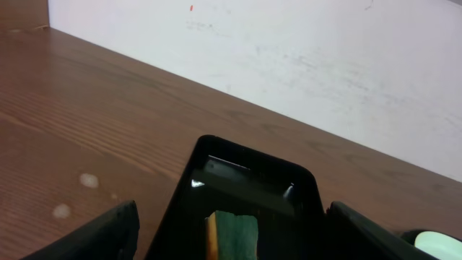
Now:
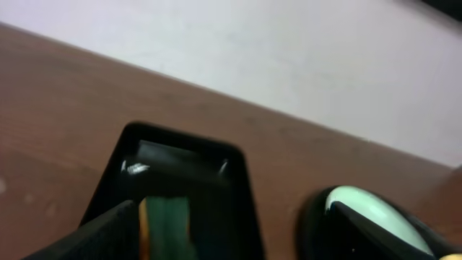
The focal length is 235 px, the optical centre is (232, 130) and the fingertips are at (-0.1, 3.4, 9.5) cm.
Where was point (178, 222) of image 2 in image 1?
[248, 241]
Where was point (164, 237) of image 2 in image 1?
[234, 254]
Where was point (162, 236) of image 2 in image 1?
[232, 253]
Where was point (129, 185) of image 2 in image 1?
[198, 198]
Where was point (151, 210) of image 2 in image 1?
[220, 225]
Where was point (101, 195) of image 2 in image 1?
[175, 202]
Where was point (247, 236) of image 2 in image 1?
out of view
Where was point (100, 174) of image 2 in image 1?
[176, 182]
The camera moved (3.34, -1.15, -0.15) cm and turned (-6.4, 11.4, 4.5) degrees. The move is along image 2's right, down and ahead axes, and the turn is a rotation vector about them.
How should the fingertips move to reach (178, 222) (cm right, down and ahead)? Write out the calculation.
Match in image 1: (248, 241)
Lens distortion: small
Corrected for the turn = (248, 241) rotated by (6.4, -11.4, -4.5) degrees = (209, 211)
Shift in x = 209 - 178 = 31 px
Pixels from centre = 209 - 232 = -23 px
Depth = (focal length * move right - pixels from centre * move ahead) / shift = (235 * 3.34 - (-23) * (-0.15)) / 31 = (784.9 - 3.45) / 31 = 781.45 / 31 = 25.2 cm
Right of the camera = (x - centre x) * depth / focal length = (178 - 232) * 25.2 / 235 = -5.8 cm
Down from the camera = (y - centre y) * depth / focal length = (222 - 130) * 25.2 / 235 = 9.9 cm
Offset = (right, down, depth) - fingertips = (-5.8, 9.9, 25.2) - (-0.1, 3.4, 9.5) = (-5.7, 6.5, 15.7) cm
Would the fingertips close on that exact spot? no
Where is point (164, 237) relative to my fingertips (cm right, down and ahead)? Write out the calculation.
Match in image 1: (234, 254)
Lens distortion: small
Corrected for the turn = (234, 254) rotated by (6.4, -11.4, -4.5) degrees = (196, 225)
Shift in x = 196 - 164 = 32 px
Pixels from centre = 196 - 232 = -36 px
Depth = (focal length * move right - pixels from centre * move ahead) / shift = (235 * 3.34 - (-36) * (-0.15)) / 32 = (784.9 - 5.4) / 32 = 779.5 / 32 = 24.4 cm
Right of the camera = (x - centre x) * depth / focal length = (164 - 232) * 24.4 / 235 = -7.1 cm
Down from the camera = (y - centre y) * depth / focal length = (237 - 130) * 24.4 / 235 = 11.1 cm
Offset = (right, down, depth) - fingertips = (-7.1, 11.1, 24.4) - (-0.1, 3.4, 9.5) = (-7.0, 7.7, 14.9) cm
Would the fingertips close on that exact spot? no
